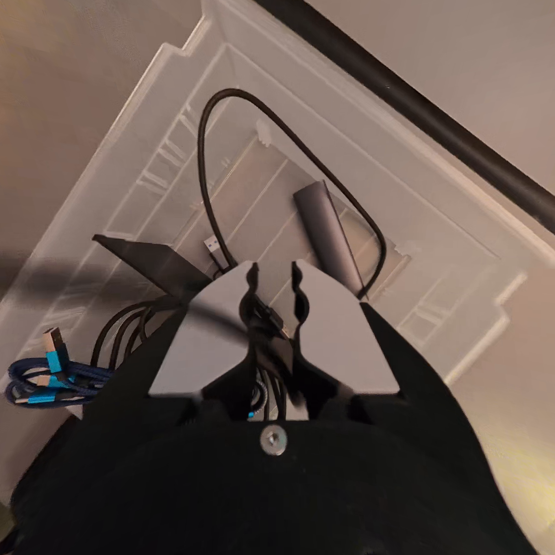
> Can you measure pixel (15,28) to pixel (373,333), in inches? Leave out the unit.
15.4
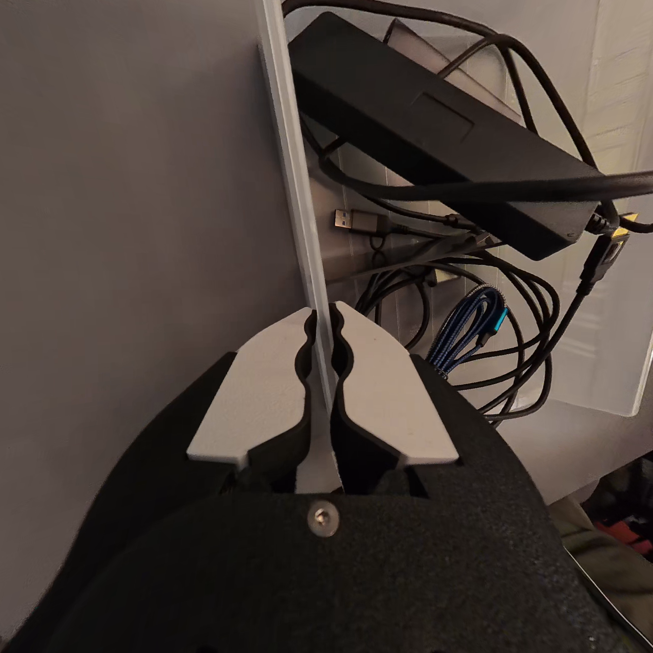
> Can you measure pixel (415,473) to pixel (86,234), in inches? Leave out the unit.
8.4
